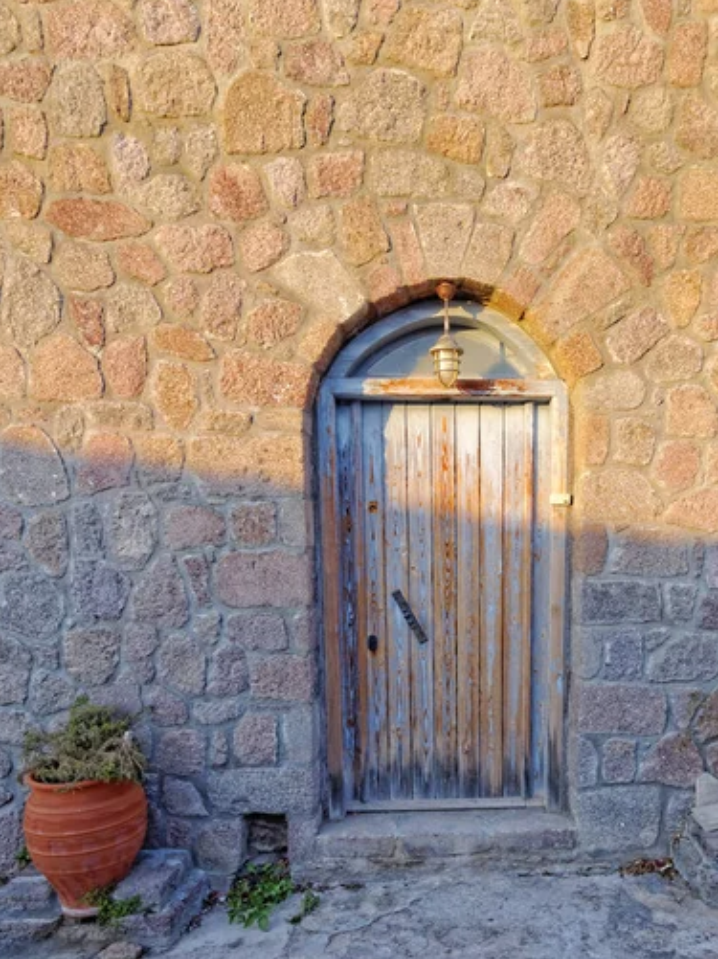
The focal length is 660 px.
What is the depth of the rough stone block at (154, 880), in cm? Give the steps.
Edge pixels: (188, 851), (141, 906)
True size ≈ 26.2 cm
Apparent size = √((188 - 141)² + (906 - 851)²) = 72 px
Distance from the camera = focal length · true size / apparent size = 660 · 26.2 / 72 = 240.2 cm
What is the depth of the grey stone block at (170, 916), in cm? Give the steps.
Edge pixels: (130, 940), (209, 880)
True size ≈ 34.0 cm
Apparent size = √((209 - 130)² + (940 - 880)²) = 99 px
Distance from the camera = focal length · true size / apparent size = 660 · 34.0 / 99 = 226.7 cm
